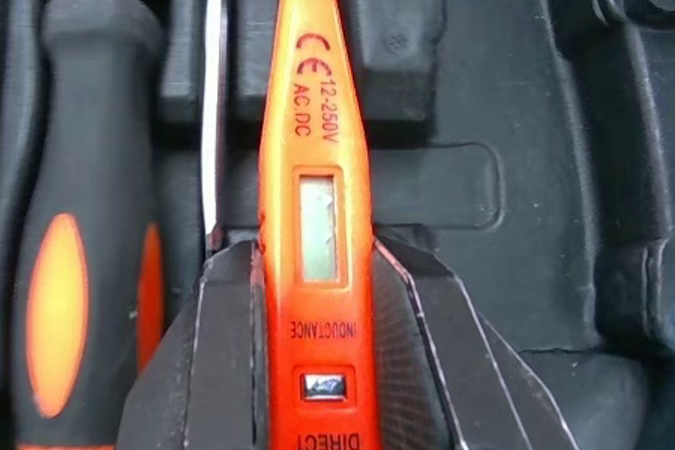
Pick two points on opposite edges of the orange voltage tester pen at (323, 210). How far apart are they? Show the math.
Real size ≈ 1.7 cm
Opposite edges: (262, 213), (371, 209)
Apparent size = √((371 − 262)² + (213 − 209)²) = 109 px
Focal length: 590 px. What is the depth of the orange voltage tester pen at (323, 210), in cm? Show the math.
Depth = focal length × real size ÷ apparent size = 590 × 1.7 ÷ 109 = 9.2 cm
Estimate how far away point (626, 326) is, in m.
0.112
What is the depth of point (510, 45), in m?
0.134
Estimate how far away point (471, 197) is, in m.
0.128
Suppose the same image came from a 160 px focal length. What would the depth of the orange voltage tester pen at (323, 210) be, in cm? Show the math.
Depth = focal length × real size ÷ apparent size = 160 × 1.7 ÷ 109 = 2.5 cm
